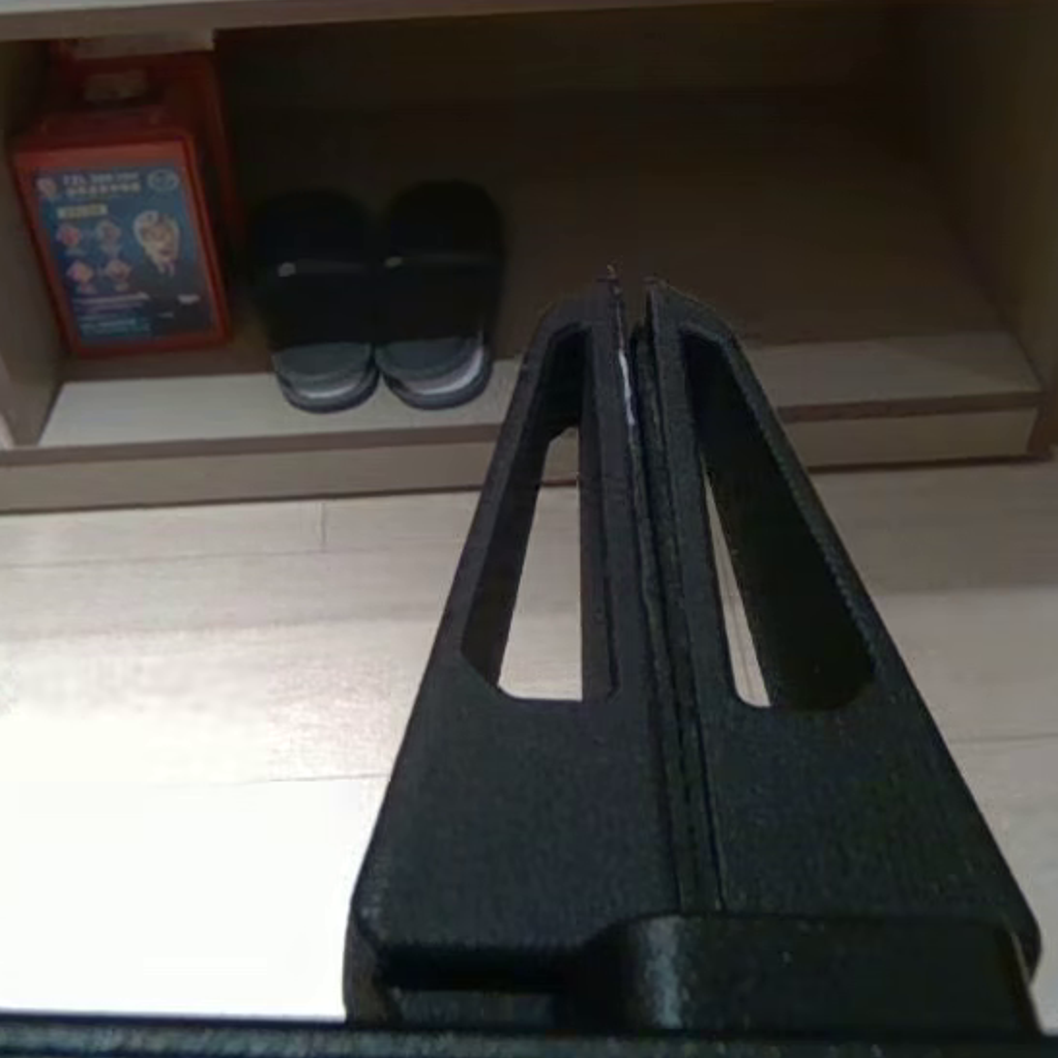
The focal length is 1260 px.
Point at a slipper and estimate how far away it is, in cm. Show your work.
Location: (441, 279)
Opposite edges: (380, 292), (498, 298)
Size in the image = √((498 - 380)² + (298 - 292)²) = 118 px
Real size ≈ 9.7 cm
Distance = focal length × real size / size in the image = 1260 × 9.7 / 118 = 103.6 cm
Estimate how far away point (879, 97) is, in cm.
130.8
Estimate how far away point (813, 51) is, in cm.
131.5
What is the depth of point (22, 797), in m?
0.822
